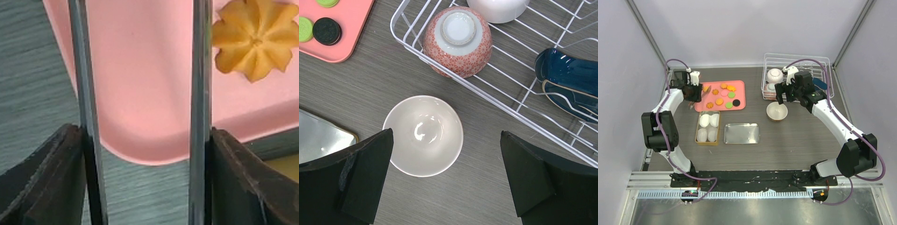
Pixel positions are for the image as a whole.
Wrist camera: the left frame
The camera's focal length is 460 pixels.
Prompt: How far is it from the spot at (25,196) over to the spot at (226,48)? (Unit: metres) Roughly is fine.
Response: 0.14 metres

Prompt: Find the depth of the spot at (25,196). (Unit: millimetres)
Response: 89 millimetres

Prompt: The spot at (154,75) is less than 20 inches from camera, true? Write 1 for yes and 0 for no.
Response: 1

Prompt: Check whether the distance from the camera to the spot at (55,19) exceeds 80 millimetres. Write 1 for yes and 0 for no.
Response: 1

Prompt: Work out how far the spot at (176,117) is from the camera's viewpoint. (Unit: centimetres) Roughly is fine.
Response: 23 centimetres

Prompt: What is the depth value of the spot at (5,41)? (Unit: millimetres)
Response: 221 millimetres

